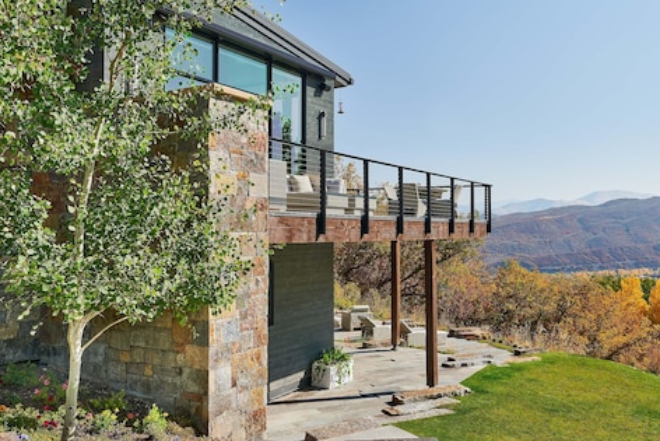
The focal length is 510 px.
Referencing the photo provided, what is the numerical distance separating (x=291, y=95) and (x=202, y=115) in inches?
245

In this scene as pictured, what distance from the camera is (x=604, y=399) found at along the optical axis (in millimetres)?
11253

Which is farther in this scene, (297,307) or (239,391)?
(297,307)

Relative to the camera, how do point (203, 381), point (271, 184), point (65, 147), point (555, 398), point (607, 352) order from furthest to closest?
1. point (607, 352)
2. point (555, 398)
3. point (271, 184)
4. point (203, 381)
5. point (65, 147)

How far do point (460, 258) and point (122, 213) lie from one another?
23.7 metres

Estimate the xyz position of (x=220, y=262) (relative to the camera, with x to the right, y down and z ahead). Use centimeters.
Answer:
(-118, 45, 555)

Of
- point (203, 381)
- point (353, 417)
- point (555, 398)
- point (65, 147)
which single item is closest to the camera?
point (65, 147)

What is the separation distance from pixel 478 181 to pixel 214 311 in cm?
920

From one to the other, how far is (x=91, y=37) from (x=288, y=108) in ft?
22.8

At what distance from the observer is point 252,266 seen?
622 cm

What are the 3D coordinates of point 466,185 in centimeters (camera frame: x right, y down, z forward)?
(344, -89, 1275)

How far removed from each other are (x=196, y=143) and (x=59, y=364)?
12.7 ft

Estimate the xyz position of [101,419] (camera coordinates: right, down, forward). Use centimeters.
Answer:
(-249, 216, 572)

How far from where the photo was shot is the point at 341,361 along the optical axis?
11660mm

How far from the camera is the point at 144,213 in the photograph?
5102 millimetres

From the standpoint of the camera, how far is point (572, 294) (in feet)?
89.8

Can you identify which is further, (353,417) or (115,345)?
(353,417)

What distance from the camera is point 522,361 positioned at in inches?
560

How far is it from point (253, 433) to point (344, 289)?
19.7m

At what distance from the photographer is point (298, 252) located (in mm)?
11524

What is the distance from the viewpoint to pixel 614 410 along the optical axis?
34.5 ft

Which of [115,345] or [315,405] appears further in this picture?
[315,405]

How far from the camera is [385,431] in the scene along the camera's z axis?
8412mm
